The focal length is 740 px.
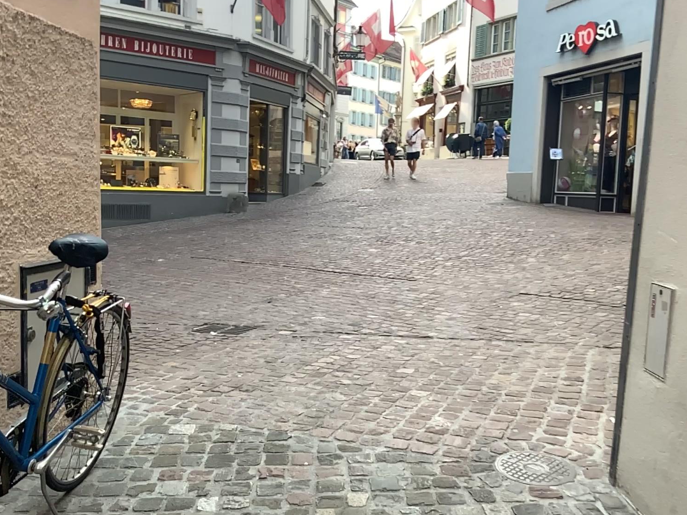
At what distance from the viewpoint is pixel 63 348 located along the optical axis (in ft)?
8.08

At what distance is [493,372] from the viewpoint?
4102mm

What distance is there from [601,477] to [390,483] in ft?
2.59

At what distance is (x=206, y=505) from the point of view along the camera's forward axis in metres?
2.54

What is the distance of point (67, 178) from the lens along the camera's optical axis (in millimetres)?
3054

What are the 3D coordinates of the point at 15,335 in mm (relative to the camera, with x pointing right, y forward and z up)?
(-1177, 2635, -279)

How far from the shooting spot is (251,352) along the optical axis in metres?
4.46

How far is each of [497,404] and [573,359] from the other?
0.99 meters

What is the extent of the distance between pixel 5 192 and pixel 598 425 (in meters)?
2.63

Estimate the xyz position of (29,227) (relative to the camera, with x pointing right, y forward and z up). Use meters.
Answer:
(-1.18, 2.75, 0.11)

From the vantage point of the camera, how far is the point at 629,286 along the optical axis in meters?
2.66

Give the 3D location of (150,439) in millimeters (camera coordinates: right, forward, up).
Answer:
(-808, 3094, -761)

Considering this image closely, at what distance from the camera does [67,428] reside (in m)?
2.48

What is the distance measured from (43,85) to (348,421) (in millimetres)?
1903

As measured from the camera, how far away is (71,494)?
259 centimetres

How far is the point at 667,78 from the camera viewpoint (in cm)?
250

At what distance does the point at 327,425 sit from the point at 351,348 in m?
1.29

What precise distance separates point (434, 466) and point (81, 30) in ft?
7.56
